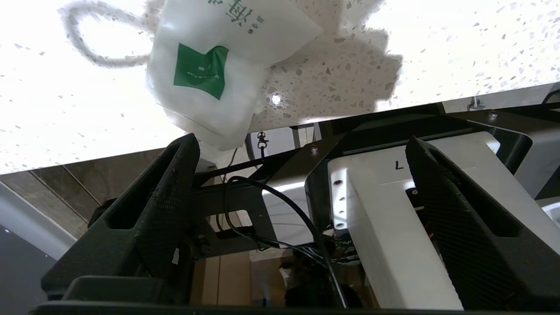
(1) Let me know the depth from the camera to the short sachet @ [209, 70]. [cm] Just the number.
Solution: 14.1
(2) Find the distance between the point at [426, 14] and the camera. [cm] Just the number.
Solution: 14.6
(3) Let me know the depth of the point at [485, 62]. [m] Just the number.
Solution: 0.169
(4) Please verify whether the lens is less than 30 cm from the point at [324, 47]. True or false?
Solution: True.
